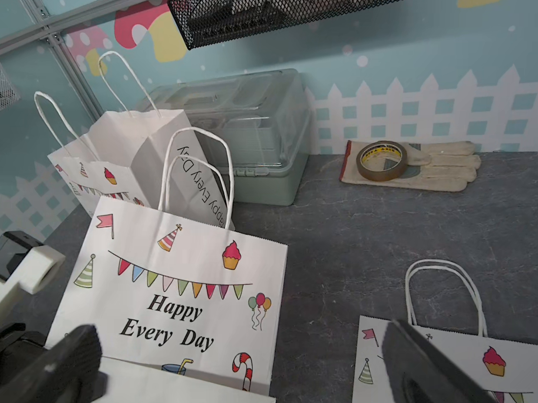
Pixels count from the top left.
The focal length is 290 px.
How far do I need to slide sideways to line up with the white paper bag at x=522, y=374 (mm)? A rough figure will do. 309 right
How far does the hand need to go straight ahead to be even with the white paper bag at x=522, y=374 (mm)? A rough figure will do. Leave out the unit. 139
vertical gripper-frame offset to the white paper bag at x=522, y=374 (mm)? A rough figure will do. 231 down
